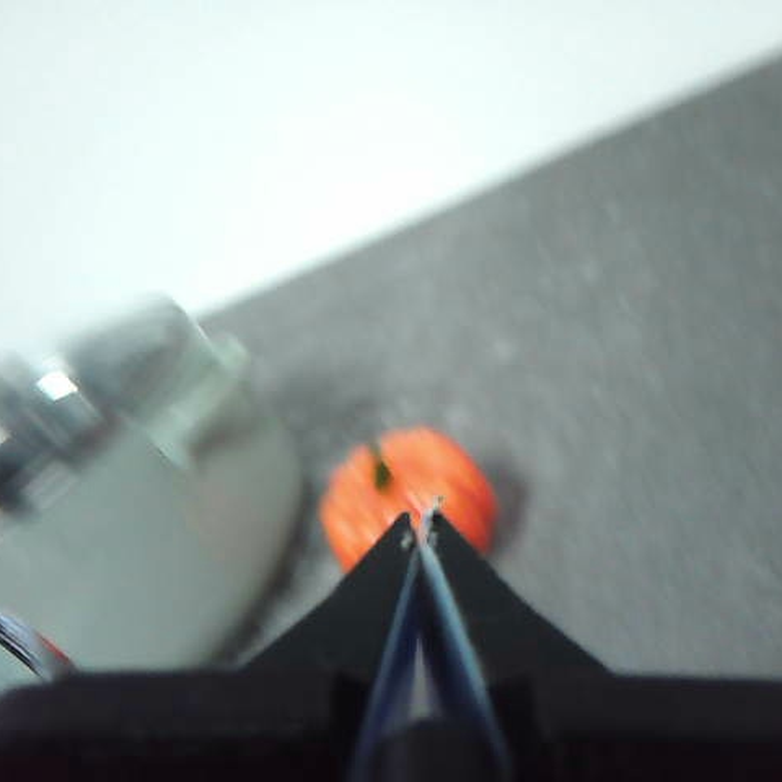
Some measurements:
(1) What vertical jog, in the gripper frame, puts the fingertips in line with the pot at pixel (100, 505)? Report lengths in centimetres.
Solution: down by 9.4 centimetres
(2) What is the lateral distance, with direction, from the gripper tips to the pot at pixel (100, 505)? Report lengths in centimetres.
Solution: left by 14.1 centimetres
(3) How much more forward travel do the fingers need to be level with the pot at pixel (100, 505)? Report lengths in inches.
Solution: ~6.7 inches
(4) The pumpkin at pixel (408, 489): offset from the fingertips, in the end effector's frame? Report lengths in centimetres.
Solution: left by 0.5 centimetres, down by 9.1 centimetres, forward by 17.9 centimetres
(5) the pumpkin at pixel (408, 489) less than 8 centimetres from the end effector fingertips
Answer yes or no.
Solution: no
